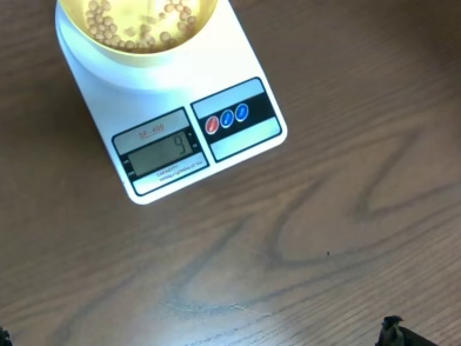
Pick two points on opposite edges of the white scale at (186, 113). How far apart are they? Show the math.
True size ~ 14.9 cm
Edges: (90, 109), (245, 39)
Size in the image = sqrt((245 - 90)**2 + (109 - 39)**2) = 170 px
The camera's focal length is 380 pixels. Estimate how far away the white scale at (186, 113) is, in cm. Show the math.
Distance = focal length * true size / size in the image = 380 * 14.9 / 170 = 33.3 cm
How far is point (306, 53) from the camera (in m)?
0.366
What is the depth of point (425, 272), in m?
0.354
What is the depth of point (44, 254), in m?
0.322
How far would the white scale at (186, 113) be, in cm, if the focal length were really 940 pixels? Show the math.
Distance = focal length * true size / size in the image = 940 * 14.9 / 170 = 82.4 cm
